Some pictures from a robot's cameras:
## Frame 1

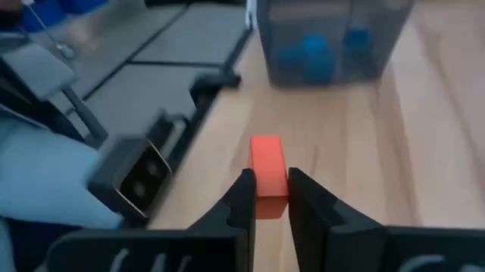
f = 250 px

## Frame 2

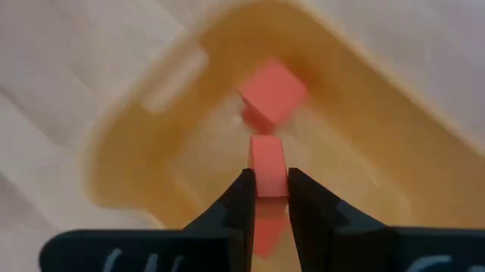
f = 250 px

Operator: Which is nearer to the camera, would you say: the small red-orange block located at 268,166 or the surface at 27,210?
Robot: small red-orange block located at 268,166
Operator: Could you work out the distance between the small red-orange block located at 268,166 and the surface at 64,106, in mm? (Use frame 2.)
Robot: 192
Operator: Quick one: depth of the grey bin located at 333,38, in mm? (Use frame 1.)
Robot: 220
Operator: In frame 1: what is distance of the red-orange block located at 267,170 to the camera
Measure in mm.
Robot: 107
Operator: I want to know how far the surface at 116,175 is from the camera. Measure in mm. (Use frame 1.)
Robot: 158
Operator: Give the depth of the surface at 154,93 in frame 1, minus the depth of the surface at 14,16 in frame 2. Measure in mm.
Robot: 1584
